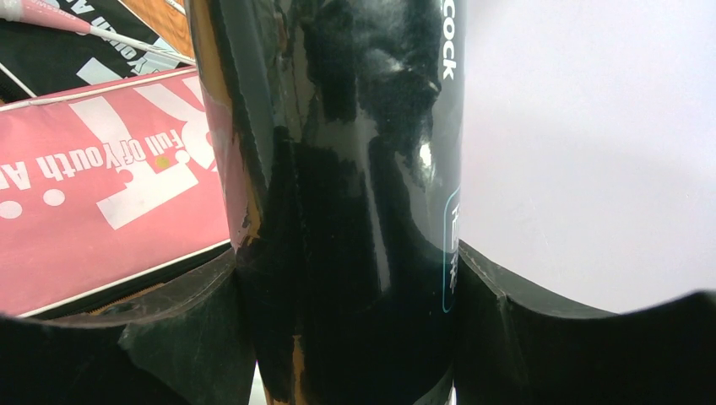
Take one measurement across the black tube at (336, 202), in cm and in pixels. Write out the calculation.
True span ≈ 5.8 cm
Edges: (226, 202), (458, 202)
Span in pixels = 458 - 226 = 232 px
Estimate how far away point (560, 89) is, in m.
0.520
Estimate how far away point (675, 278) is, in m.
0.465
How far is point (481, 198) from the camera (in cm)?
58.8
